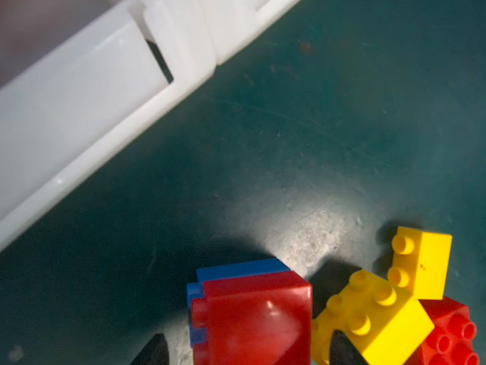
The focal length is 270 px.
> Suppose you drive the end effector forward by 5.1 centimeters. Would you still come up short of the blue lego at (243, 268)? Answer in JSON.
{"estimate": false}
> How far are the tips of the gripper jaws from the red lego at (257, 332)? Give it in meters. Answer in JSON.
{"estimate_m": 0.004}
